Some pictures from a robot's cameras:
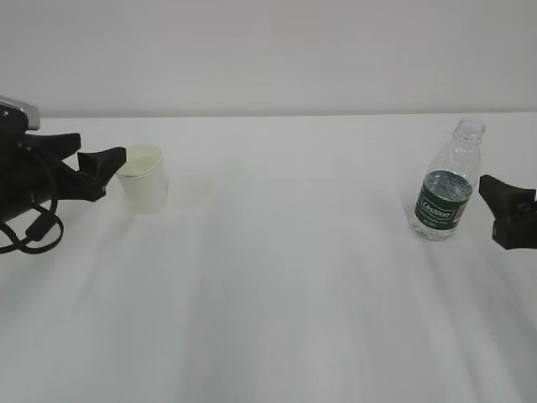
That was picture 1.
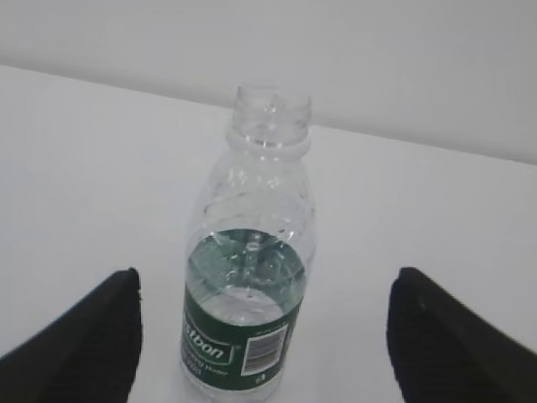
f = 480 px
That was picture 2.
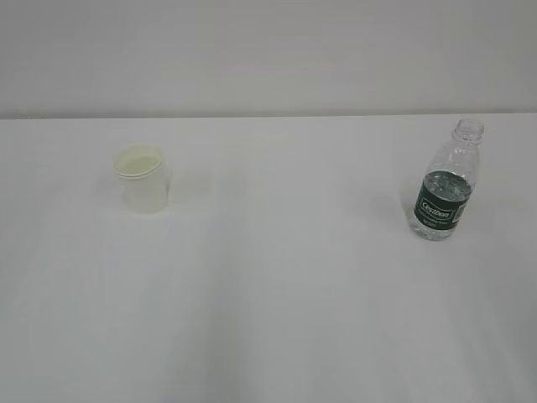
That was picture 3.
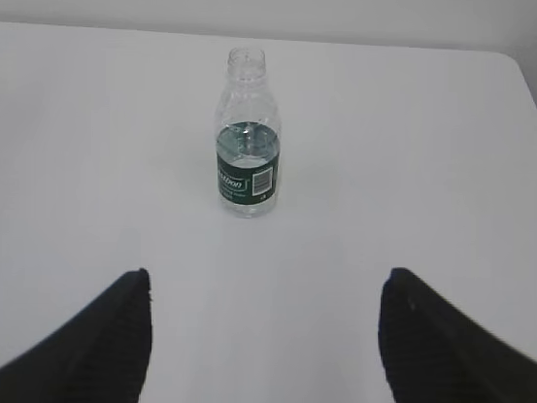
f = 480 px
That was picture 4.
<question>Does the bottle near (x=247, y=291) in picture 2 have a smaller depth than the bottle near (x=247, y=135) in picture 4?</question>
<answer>Yes.</answer>
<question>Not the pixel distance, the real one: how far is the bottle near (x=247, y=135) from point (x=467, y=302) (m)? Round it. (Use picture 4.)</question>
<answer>0.24</answer>
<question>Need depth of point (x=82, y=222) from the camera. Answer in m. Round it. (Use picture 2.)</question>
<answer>0.35</answer>
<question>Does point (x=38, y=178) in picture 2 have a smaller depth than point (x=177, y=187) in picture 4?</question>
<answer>Yes.</answer>
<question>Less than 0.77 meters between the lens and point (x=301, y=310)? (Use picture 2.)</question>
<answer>Yes.</answer>
